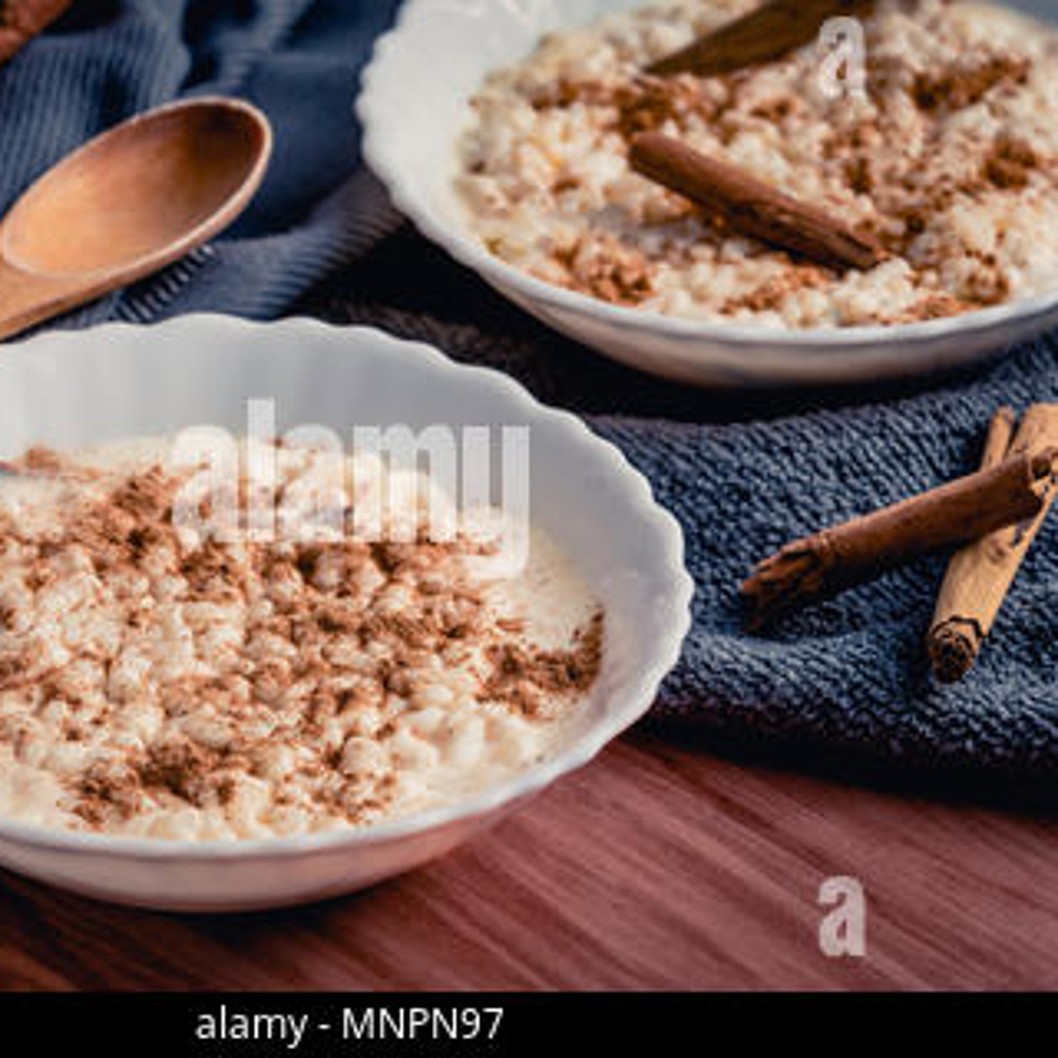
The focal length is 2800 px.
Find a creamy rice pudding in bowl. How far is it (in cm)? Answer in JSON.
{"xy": [229, 610], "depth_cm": 49.1}
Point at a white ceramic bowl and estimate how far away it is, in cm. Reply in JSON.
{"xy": [176, 401], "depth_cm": 53.4}
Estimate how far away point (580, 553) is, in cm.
49.9
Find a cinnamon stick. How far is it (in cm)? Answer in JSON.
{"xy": [897, 533], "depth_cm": 50.7}
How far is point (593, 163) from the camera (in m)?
0.611
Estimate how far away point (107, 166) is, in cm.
61.3
